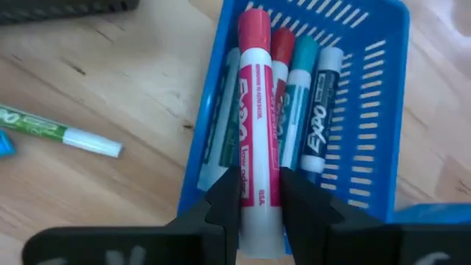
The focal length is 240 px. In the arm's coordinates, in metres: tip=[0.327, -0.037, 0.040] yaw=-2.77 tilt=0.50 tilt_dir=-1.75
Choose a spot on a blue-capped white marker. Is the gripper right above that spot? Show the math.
Blue-capped white marker: pixel (290, 121)
Going straight down, the gripper lands at: (259, 175)
Gap right in the image: about 0.039 m
Gap up in the image: about 0.030 m
Image right, in the arm's axes = (cos(yaw), sin(yaw)) = (cos(-2.77), sin(-2.77)) = (-0.932, -0.363)
Image up, in the arm's axes = (-sin(yaw), cos(yaw)) = (0.363, -0.932)
Move = gap right * image right + gap up * image up = 0.039 * (-0.932, -0.363) + 0.030 * (0.363, -0.932) = (-0.025, -0.042) m
Target = tip + move = (0.327, -0.037) + (-0.025, -0.042) = (0.302, -0.079) m
Length of the move = sqrt((-0.025)^2 + (-0.042)^2) = 0.049 m
Lined up (within 0.02 m)? 0.049 >= 0.02, so no
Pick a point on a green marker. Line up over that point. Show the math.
Green marker: pixel (28, 124)
Going straight down, the gripper lands at: (259, 175)
Gap right in the image: about -0.112 m
Gap up in the image: about 0.024 m
Image right, in the arm's axes = (cos(yaw), sin(yaw)) = (cos(-2.77), sin(-2.77)) = (-0.932, -0.363)
Image up, in the arm's axes = (-sin(yaw), cos(yaw)) = (0.363, -0.932)
Move = gap right * image right + gap up * image up = -0.112 * (-0.932, -0.363) + 0.024 * (0.363, -0.932) = (0.113, 0.018) m
Target = tip + move = (0.327, -0.037) + (0.113, 0.018) = (0.440, -0.019) m
Length of the move = sqrt(0.113^2 + 0.018^2) = 0.114 m
Lined up to begin with (within 0.02 m)? 0.114 >= 0.02, so no
